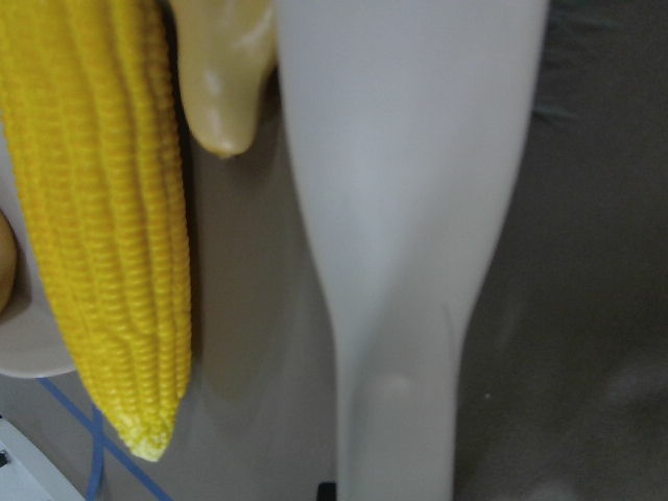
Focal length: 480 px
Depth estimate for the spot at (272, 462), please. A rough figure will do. It's 7 inches away.
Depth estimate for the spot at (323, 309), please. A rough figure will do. It's 6 inches away.
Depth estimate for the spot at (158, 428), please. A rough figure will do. It's 7 inches away.
